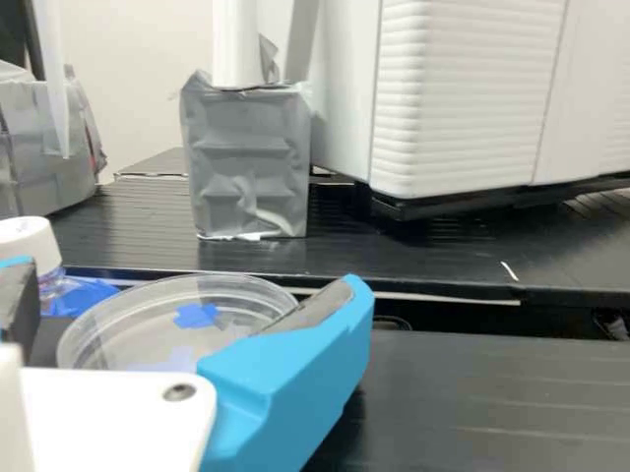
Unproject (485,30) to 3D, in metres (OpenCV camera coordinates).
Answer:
(0.108, -0.133, 0.281)

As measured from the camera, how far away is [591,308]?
0.258 meters

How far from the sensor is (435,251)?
0.315 m

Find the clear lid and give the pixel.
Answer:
(142, 329)

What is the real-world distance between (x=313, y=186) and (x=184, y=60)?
0.570 meters

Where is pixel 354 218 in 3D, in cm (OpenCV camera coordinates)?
(3.2, -1.5, 38.7)

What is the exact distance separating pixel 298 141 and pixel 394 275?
121 mm

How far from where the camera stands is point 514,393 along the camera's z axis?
0.160m

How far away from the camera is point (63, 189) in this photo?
400 mm

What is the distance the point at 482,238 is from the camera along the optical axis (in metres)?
0.337

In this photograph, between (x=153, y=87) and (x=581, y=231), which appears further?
(x=153, y=87)

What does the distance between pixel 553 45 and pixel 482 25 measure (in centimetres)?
6.9

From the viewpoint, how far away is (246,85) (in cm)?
30.1

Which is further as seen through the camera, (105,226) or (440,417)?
(105,226)

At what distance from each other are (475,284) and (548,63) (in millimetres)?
176

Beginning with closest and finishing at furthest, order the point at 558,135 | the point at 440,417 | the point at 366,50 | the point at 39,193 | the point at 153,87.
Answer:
1. the point at 440,417
2. the point at 366,50
3. the point at 558,135
4. the point at 39,193
5. the point at 153,87

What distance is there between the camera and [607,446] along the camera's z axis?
5.40 inches

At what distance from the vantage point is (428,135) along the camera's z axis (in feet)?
0.952
